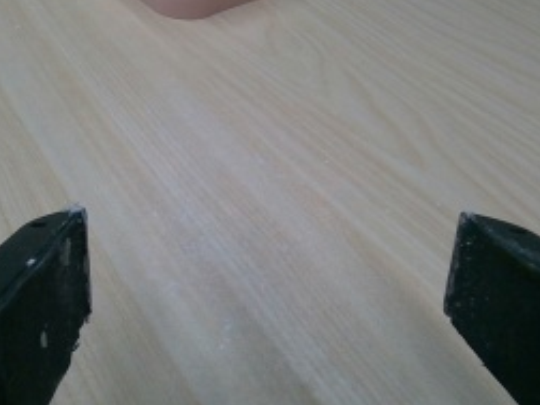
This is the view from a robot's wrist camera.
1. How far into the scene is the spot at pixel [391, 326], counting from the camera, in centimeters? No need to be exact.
15 cm
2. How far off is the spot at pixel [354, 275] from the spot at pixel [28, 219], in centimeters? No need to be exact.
11 cm
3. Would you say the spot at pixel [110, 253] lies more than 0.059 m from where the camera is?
yes
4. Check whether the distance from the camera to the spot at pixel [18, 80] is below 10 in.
yes
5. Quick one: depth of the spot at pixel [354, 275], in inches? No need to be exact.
6 in
